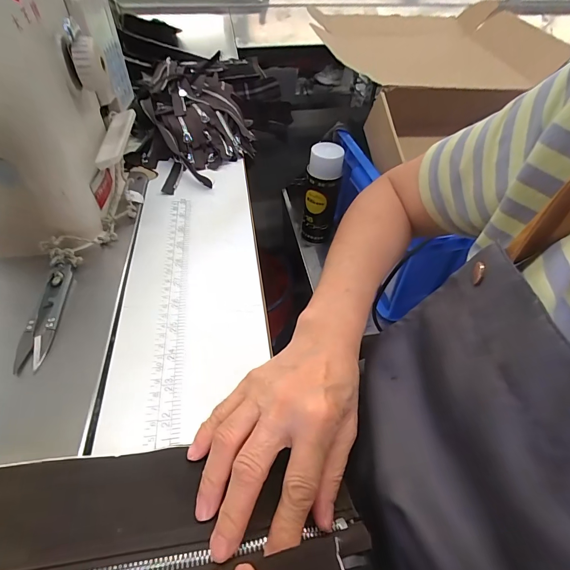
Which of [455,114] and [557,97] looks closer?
[557,97]

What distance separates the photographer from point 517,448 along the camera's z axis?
0.168 m

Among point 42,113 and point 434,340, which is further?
point 42,113

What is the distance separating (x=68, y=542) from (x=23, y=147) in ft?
0.928

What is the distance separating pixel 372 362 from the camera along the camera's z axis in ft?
0.971

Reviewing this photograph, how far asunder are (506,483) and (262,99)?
70.1 cm

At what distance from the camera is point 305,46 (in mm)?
802

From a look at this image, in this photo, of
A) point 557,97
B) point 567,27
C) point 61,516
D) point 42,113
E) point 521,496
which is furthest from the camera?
point 567,27

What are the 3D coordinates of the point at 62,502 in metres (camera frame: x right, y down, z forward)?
(-0.124, 0.121, 0.193)

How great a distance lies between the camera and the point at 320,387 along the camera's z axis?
0.667 ft

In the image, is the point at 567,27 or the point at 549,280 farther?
the point at 567,27

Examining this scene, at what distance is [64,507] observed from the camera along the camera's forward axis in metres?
0.192

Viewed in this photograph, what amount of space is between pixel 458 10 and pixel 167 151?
3.362 feet

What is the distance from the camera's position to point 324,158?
60.7cm

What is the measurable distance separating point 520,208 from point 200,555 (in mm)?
273

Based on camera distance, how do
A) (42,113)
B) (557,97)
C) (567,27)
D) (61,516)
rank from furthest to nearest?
(567,27) > (42,113) > (557,97) > (61,516)

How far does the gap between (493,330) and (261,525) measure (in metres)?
0.167

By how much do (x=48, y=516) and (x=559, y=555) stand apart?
25.0 centimetres

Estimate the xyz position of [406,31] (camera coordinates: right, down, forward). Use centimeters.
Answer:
(28.2, -58.9, 80.4)

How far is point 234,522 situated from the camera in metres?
0.178

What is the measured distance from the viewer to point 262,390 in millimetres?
208

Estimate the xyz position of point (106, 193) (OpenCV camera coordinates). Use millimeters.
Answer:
(-190, -97, 367)

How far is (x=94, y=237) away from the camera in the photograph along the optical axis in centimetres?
34.4
